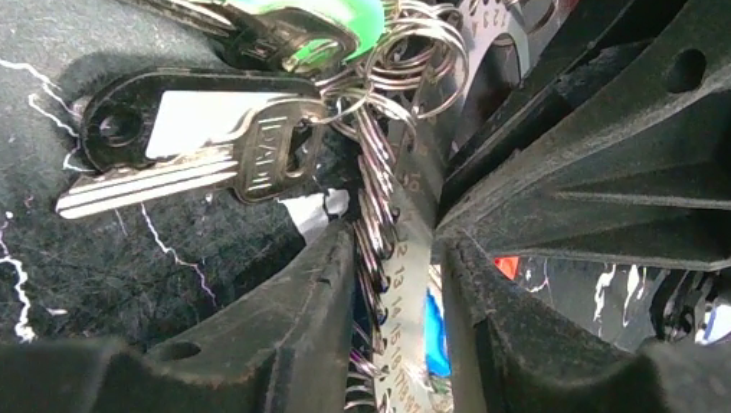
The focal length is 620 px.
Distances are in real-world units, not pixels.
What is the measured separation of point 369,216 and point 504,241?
34mm

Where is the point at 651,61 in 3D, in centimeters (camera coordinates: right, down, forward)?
(5.8, -2.9, 12.0)

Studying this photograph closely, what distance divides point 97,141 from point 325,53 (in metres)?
0.048

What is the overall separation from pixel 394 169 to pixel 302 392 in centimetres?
8.6

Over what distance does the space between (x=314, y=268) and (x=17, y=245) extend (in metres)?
0.048

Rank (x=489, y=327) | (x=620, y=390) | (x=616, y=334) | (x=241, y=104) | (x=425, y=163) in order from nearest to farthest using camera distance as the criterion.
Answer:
(x=620, y=390)
(x=489, y=327)
(x=241, y=104)
(x=425, y=163)
(x=616, y=334)

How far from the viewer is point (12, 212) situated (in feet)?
0.334

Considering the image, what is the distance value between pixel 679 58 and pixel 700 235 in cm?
5.7

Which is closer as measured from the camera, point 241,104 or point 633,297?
point 241,104

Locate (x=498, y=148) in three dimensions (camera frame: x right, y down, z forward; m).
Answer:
(0.034, -0.014, 0.154)

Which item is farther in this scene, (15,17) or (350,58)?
(350,58)

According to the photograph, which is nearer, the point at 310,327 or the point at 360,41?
the point at 310,327

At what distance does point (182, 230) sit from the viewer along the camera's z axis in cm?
12.4

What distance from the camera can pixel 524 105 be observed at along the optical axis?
0.489 feet

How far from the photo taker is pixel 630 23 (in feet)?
0.441

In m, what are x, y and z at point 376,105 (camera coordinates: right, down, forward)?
(0.003, -0.024, 0.146)

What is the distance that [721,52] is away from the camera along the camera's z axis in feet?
0.351

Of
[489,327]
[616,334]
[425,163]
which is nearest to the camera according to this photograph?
[489,327]

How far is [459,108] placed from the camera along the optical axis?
169mm

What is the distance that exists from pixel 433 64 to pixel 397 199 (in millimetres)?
35

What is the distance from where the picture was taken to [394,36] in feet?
0.458

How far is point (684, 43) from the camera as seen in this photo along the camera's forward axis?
114 mm

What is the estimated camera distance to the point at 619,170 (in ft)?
0.459
